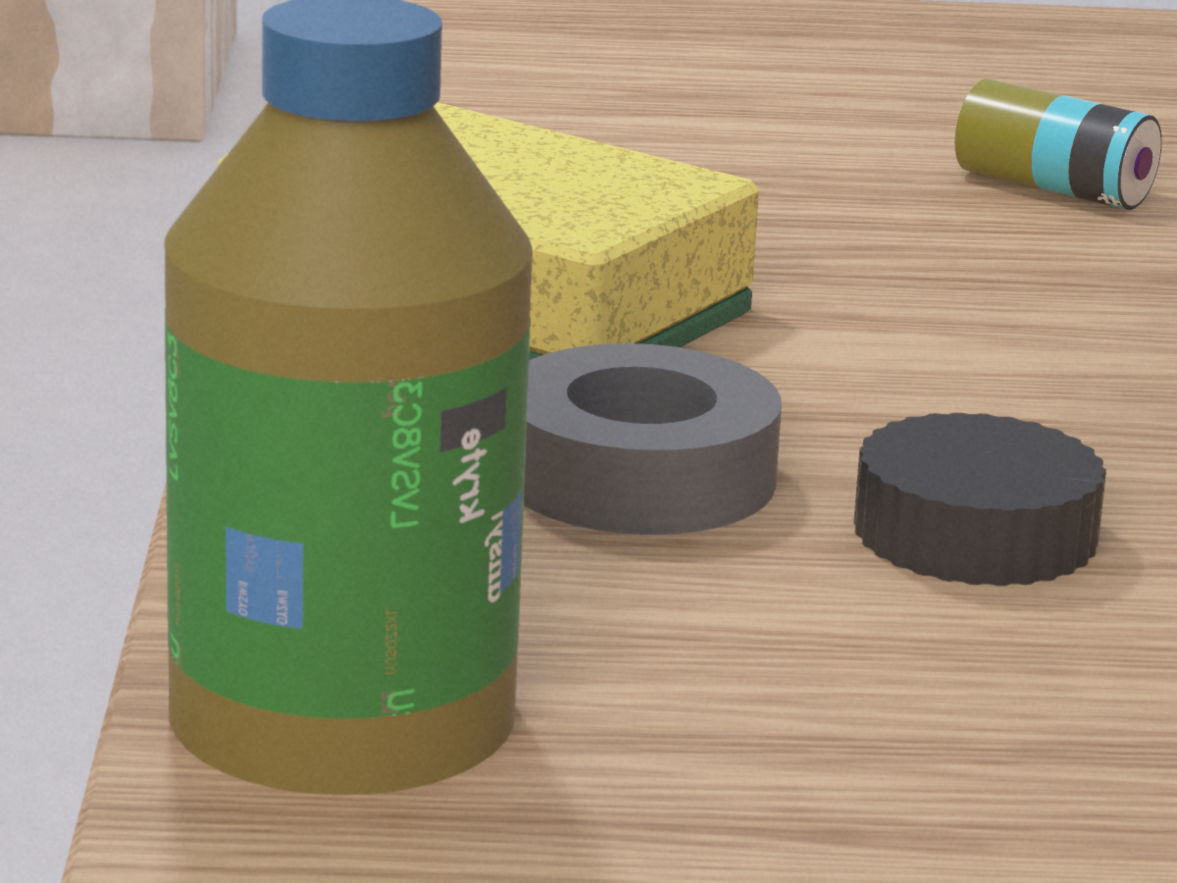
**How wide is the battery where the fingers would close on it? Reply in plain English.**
I'd estimate 2.5 centimeters.

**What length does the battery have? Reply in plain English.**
Around 5.5 centimeters, longest side.

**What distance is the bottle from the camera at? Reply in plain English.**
I'd say 53.7 centimeters.

